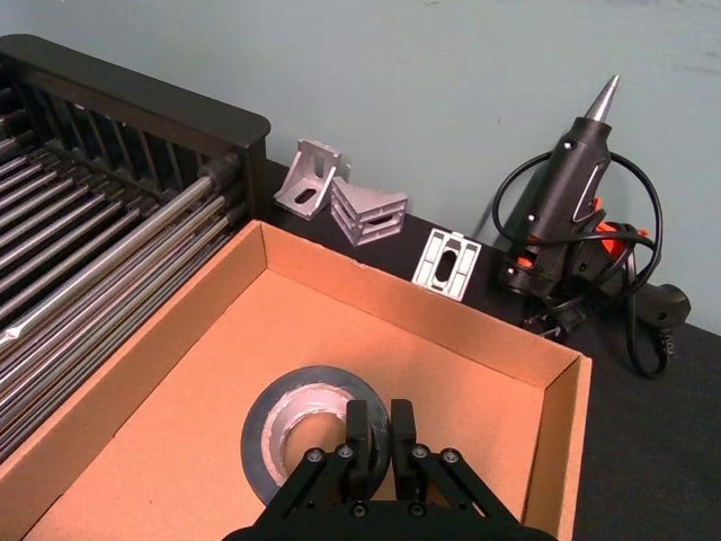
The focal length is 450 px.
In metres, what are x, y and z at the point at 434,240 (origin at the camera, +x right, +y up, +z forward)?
(0.046, 0.024, 0.290)

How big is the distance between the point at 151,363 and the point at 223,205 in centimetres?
9.2

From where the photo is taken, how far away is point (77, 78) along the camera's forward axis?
0.883 ft

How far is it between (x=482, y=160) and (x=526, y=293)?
0.320 ft

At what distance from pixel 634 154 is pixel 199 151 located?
249 millimetres

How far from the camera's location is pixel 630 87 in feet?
0.760

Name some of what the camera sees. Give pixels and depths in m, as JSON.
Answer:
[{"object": "black glue gun", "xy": [576, 191], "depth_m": 0.234}]

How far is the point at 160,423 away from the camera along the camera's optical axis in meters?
0.219

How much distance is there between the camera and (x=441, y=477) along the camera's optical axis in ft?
0.475

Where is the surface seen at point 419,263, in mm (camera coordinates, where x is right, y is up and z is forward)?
(36, 9, 284)

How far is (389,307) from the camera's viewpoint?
0.261m

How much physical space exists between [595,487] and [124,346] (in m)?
0.235

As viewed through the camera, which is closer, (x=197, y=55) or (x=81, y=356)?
(x=81, y=356)

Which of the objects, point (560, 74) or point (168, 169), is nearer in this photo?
point (560, 74)

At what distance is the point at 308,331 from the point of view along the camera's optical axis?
262 millimetres

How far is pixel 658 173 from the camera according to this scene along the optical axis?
25.1 centimetres

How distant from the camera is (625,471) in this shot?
0.730ft

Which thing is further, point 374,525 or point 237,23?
point 237,23
